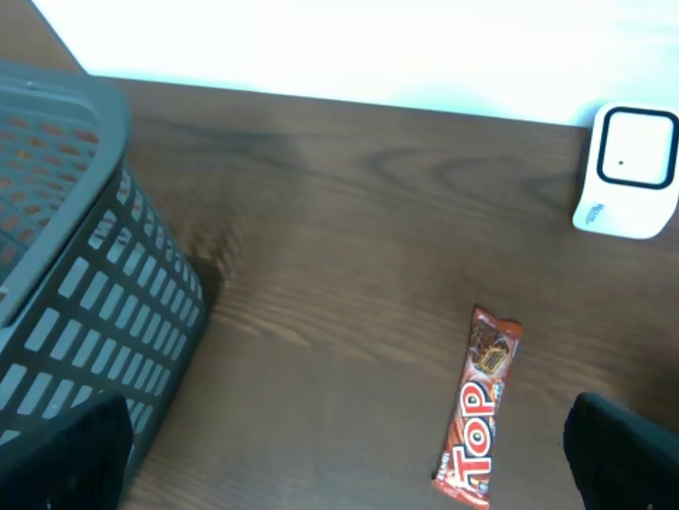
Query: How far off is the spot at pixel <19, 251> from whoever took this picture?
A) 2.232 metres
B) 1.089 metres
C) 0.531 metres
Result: C
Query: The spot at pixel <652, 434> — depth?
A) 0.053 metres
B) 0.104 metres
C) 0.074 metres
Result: C
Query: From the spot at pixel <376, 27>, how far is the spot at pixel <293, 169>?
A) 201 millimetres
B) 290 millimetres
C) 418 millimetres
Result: A
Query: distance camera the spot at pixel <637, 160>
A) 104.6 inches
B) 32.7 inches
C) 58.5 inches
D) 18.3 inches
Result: D
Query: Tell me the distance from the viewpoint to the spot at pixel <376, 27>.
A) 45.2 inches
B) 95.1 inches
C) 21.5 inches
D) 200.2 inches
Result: C
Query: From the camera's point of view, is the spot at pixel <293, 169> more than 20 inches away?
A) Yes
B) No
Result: A
